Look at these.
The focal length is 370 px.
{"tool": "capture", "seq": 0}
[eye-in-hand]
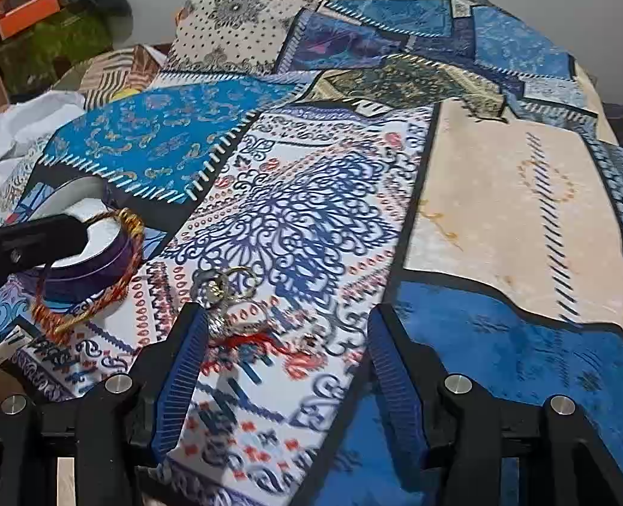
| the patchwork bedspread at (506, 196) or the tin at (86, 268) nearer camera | tin |
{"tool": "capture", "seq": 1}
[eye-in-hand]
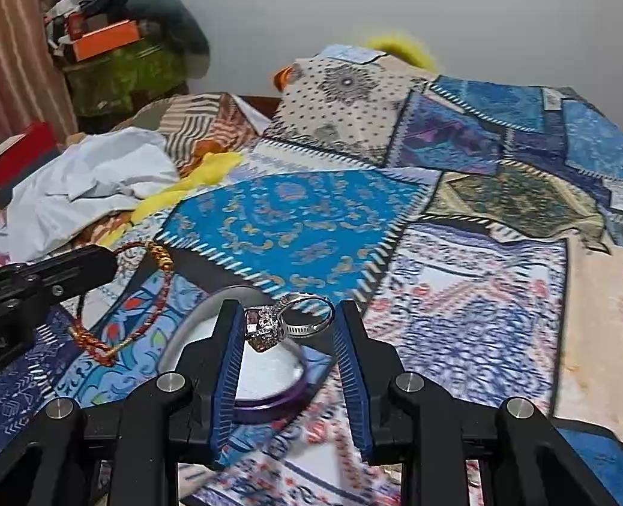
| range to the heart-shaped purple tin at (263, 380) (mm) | 233 |
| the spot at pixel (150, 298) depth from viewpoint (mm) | 307 |
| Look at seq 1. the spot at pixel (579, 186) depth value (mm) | 472 |
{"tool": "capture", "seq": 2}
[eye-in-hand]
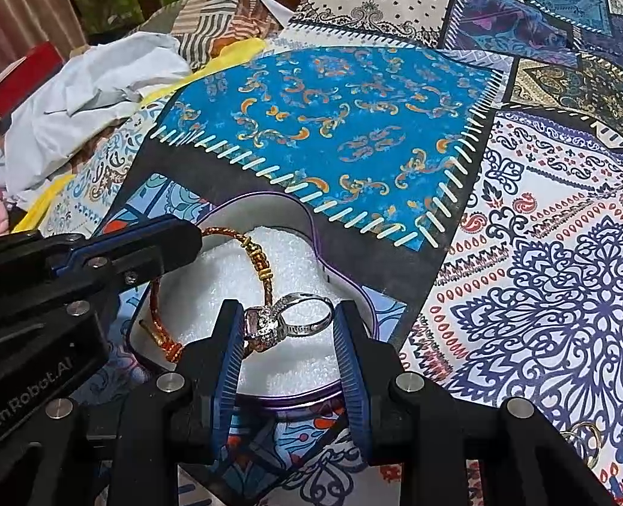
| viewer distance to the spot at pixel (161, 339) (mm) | 144 |
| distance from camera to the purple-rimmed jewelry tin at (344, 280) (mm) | 147 |
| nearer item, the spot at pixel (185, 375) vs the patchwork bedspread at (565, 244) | spot at pixel (185, 375) |
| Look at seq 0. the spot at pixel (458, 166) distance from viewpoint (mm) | 236 |
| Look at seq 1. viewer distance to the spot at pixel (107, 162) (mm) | 781 |
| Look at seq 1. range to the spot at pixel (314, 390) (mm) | 249 |
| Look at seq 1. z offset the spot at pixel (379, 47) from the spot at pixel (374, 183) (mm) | 837 |
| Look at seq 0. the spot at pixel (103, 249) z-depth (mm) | 214 |
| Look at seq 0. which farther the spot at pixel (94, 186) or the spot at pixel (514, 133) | spot at pixel (514, 133) |
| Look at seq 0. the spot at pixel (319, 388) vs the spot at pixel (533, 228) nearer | spot at pixel (319, 388) |
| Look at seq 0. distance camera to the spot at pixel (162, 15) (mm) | 1333 |
